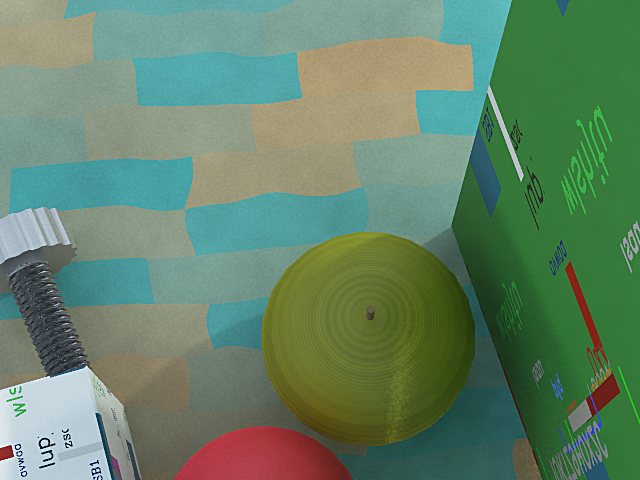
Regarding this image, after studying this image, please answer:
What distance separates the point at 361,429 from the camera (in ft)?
1.491

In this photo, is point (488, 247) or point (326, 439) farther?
point (326, 439)

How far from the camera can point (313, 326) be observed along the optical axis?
17.64 inches

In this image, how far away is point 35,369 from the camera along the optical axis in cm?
50.9

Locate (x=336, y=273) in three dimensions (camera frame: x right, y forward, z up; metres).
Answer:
(0.005, 0.453, -0.011)

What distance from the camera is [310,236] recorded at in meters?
0.521

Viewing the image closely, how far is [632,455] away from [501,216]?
3.76 inches

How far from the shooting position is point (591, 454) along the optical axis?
40.4 cm

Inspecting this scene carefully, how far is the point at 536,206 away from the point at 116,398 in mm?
181

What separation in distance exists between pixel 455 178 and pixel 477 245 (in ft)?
0.173

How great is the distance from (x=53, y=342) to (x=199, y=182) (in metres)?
0.085

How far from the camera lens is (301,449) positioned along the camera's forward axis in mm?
447

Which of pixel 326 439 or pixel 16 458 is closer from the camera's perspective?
pixel 16 458

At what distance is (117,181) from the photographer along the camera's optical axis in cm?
52.8

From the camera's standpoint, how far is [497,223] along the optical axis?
17.15 inches

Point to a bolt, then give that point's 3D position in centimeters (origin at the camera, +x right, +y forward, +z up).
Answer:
[34, 286], at (-9.9, 49.2, -1.6)

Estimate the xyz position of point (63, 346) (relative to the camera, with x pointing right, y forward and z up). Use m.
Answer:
(-0.088, 0.485, -0.036)

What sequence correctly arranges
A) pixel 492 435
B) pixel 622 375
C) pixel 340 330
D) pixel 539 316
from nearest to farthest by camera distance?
pixel 622 375 < pixel 539 316 < pixel 340 330 < pixel 492 435
